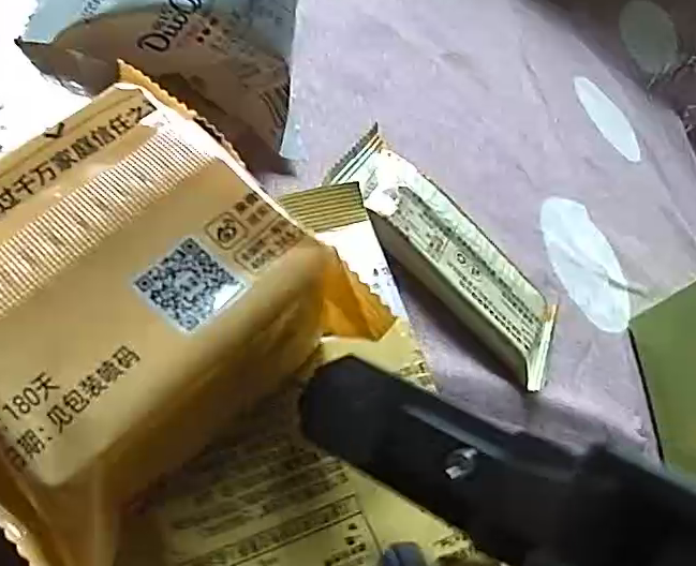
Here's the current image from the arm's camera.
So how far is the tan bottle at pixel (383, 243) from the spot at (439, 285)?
not in frame
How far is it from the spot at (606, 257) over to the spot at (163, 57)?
0.228 m
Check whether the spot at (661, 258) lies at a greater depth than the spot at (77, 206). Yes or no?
yes
